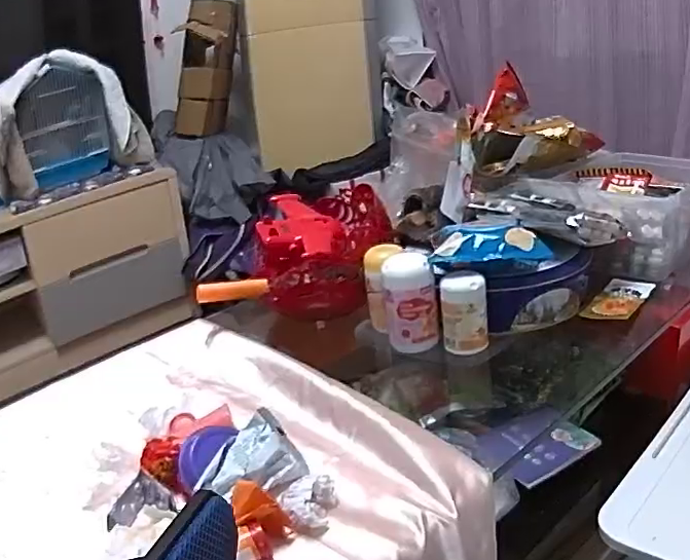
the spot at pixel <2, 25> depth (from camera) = 178.0 cm
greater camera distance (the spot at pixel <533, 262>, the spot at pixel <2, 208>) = The spot at pixel <2, 208>
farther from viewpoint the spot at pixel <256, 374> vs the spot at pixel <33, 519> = The spot at pixel <256, 374>
